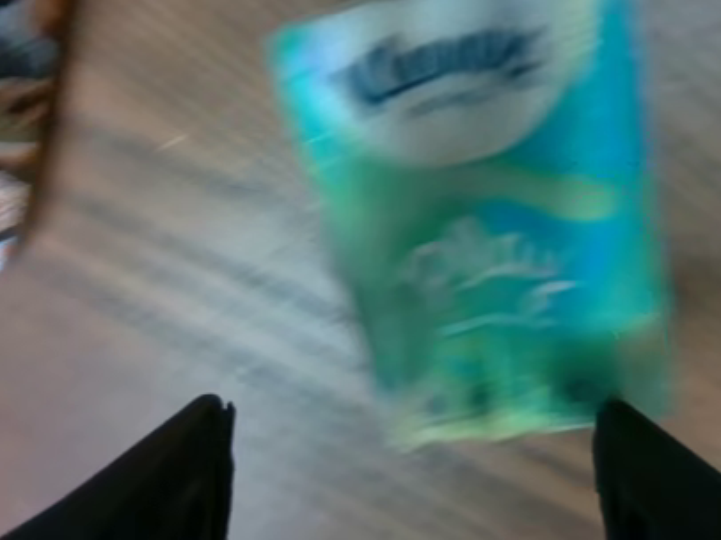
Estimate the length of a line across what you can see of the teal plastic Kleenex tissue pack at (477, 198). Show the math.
True size ~ 5.0 cm
Edge pixels: (323, 219), (650, 176)
Apparent size = sqrt((650 - 323)**2 + (219 - 176)**2) = 330 px
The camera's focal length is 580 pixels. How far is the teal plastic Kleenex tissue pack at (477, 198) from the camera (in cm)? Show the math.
Distance from the camera = focal length * true size / apparent size = 580 * 5.0 / 330 = 8.8 cm
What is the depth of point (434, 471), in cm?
13.6
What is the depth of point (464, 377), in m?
0.097
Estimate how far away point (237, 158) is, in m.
0.119
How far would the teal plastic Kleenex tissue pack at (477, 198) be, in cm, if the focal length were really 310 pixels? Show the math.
Distance from the camera = focal length * true size / apparent size = 310 * 5.0 / 330 = 4.7 cm
